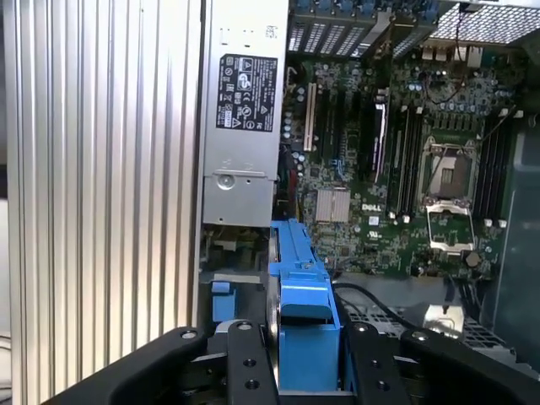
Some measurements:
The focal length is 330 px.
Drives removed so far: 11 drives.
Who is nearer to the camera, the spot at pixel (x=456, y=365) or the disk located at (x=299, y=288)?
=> The spot at pixel (x=456, y=365).
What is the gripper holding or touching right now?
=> A blue plastic drive caddy
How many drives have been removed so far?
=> 11 drives have been removed so far.
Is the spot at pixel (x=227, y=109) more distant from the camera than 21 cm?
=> Yes.
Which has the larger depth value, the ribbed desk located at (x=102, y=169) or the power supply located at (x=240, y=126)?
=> The ribbed desk.
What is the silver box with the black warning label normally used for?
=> It is a power supply, which provides electricity to the computer's parts.
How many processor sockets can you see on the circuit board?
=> There is one processor socket visible.
